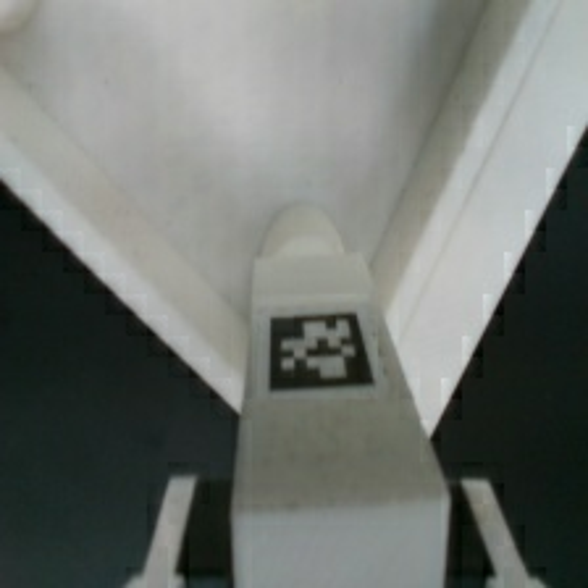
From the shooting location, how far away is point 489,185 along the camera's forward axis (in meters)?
0.121

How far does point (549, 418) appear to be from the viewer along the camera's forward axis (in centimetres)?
17.1

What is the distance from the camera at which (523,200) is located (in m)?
0.123

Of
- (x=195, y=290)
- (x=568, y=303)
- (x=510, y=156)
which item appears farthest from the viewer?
(x=568, y=303)

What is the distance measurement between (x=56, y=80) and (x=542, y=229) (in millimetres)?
171

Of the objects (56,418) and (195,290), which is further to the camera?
(56,418)

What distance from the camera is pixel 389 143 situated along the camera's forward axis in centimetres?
14.3

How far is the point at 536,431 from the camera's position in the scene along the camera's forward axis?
0.172 m

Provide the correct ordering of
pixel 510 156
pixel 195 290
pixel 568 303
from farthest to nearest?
pixel 568 303, pixel 195 290, pixel 510 156

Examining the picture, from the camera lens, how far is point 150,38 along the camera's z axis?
0.133 metres

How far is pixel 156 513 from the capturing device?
17.3 cm

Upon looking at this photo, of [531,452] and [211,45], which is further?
[531,452]

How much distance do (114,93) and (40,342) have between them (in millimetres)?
62

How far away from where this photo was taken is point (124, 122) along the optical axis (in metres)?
0.138

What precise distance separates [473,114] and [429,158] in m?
0.019

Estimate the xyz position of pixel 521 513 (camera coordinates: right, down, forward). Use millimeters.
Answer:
(96, 54, 180)

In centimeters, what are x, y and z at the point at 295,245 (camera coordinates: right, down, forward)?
(-0.1, -0.7, 12.4)

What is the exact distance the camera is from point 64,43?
0.132 meters

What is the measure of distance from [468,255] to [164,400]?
0.374ft

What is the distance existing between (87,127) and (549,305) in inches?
6.76

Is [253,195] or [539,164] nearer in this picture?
[539,164]

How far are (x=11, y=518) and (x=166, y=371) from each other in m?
0.076

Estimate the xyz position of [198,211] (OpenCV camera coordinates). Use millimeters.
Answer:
(-35, -15, 145)
